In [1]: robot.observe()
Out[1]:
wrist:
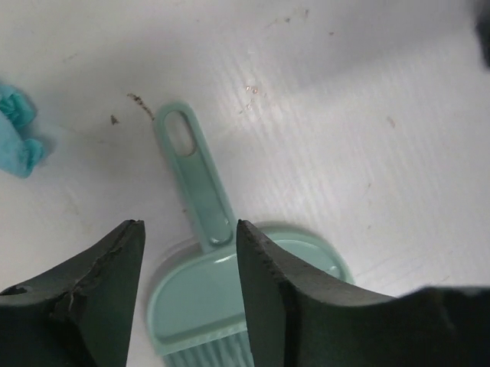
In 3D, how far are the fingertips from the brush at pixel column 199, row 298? 6.0 centimeters
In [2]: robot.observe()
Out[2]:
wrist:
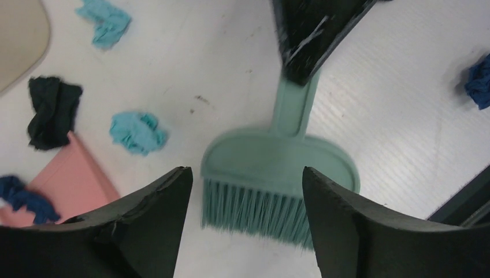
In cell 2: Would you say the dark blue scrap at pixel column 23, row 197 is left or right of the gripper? left
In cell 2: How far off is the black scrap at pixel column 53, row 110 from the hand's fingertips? 26.3 centimeters
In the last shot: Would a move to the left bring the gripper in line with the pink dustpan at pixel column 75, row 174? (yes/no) yes
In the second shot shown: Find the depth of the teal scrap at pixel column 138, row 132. 25.1 centimeters
